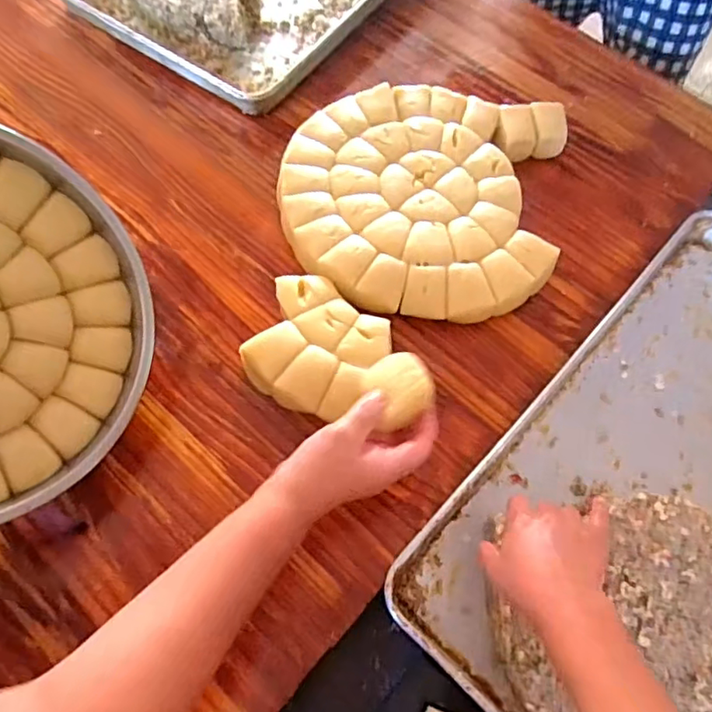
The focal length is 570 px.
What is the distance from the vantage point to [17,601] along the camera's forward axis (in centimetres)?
50.5

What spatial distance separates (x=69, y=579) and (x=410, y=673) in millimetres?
324

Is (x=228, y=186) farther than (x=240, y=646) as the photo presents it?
Yes

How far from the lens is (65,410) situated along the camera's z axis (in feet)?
1.734

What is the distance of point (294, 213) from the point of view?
2.084ft

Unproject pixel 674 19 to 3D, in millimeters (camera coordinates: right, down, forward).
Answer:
(482, -510, 870)

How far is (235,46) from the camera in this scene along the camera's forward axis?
779 mm

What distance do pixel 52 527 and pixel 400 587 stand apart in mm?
331

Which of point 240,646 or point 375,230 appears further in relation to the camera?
point 375,230

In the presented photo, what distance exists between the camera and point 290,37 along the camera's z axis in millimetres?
810

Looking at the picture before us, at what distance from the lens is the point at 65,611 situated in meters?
0.502

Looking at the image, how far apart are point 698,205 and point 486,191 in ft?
0.916

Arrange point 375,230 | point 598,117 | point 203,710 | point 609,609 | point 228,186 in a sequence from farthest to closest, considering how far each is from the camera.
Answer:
point 598,117, point 228,186, point 375,230, point 203,710, point 609,609

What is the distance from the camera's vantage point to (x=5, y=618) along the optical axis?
19.65 inches

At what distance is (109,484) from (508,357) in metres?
0.430

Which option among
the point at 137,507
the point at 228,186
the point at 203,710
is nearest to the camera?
the point at 203,710

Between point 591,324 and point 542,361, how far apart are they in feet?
0.236

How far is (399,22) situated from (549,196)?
1.217ft

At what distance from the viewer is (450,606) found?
555mm

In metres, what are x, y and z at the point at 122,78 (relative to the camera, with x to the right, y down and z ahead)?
(-0.321, -0.382, 0.790)

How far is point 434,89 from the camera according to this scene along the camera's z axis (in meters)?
0.729

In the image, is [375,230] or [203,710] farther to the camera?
[375,230]

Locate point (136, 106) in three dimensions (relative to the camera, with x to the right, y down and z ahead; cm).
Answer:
(-29.2, -33.2, 76.5)
